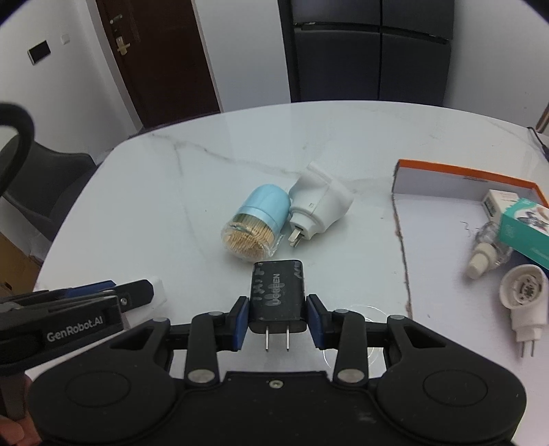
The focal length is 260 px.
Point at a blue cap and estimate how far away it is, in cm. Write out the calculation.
Location: (267, 201)
Edge pixels: (249, 195), (287, 216)
Size in pixels = √((287 - 249)² + (216 - 195)²) = 43 px
Actual size ≈ 4.2 cm
Distance from the camera = focal length · actual size / size in pixels = 260 · 4.2 / 43 = 25.4 cm
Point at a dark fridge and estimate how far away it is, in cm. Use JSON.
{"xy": [370, 51], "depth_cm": 89.9}
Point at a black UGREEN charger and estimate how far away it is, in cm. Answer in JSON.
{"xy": [277, 296], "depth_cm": 13.8}
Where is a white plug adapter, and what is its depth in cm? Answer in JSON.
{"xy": [319, 205], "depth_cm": 23.3}
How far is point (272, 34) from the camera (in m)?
0.849
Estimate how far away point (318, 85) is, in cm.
108.0
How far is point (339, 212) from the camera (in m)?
0.244
